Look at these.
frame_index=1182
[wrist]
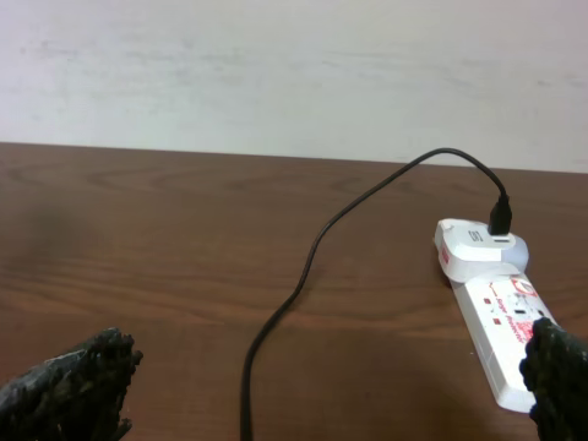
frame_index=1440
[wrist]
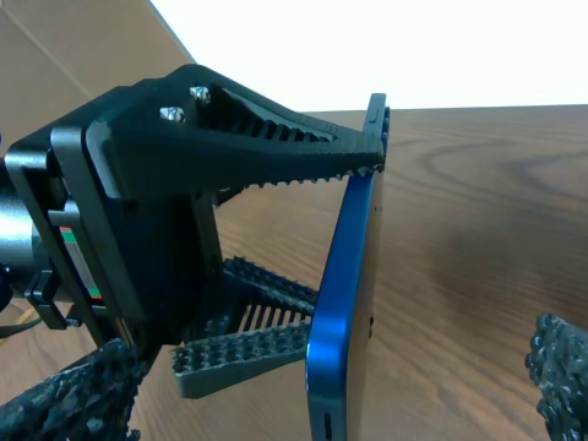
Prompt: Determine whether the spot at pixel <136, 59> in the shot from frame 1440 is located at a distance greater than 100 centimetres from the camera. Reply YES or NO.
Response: NO

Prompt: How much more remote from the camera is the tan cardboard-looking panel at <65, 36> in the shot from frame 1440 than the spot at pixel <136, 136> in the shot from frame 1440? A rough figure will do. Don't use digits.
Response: sixty-four centimetres

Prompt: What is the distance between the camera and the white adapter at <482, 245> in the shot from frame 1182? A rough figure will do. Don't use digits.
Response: thirty-three centimetres

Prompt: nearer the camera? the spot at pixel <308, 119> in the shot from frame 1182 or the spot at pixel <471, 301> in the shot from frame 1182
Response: the spot at pixel <471, 301> in the shot from frame 1182

